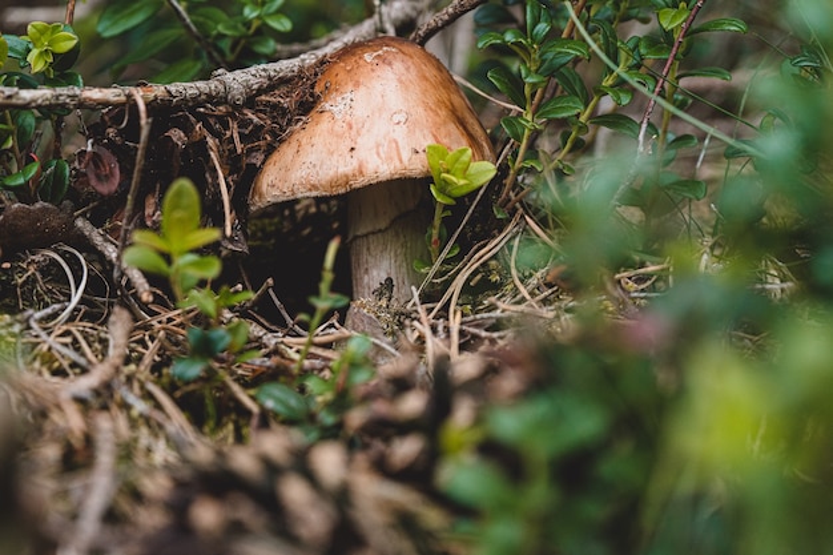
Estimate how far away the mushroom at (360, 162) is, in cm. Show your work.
Opposite edges: (472, 107), (352, 297)
Real span ≈ 7.1 cm
Span in the image = √((472 - 352)² + (297 - 107)²) = 225 px
Focal length ≈ 1960 px
Distance = focal length × real span / span in the image = 1960 × 7.1 / 225 = 61.8 cm
